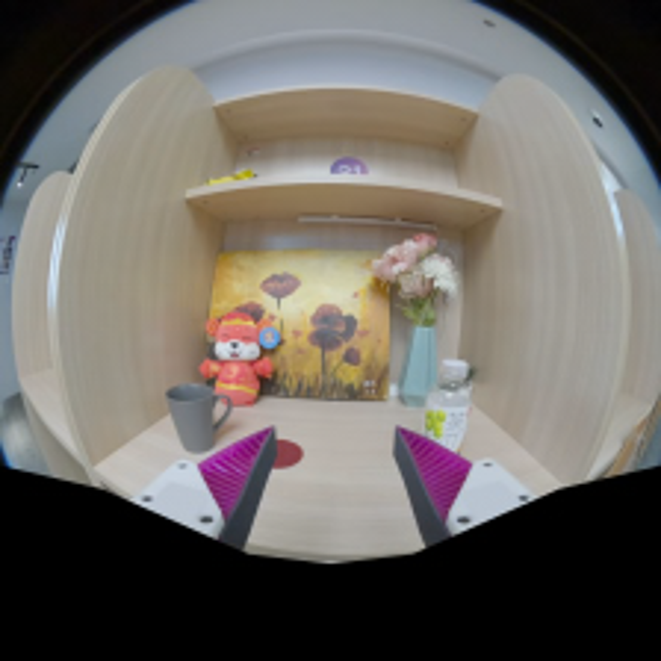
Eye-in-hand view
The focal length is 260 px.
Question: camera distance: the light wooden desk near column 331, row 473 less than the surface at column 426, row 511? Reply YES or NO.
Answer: NO.

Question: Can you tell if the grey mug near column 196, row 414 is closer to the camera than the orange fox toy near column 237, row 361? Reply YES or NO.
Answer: YES.

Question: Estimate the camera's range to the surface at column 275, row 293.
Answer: Approximately 68.1cm.

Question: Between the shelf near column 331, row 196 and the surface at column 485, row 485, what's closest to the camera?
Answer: The surface at column 485, row 485 is closer.

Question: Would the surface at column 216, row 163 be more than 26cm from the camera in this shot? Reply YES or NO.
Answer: YES.

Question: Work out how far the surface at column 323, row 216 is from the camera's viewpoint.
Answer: Around 68.2cm.

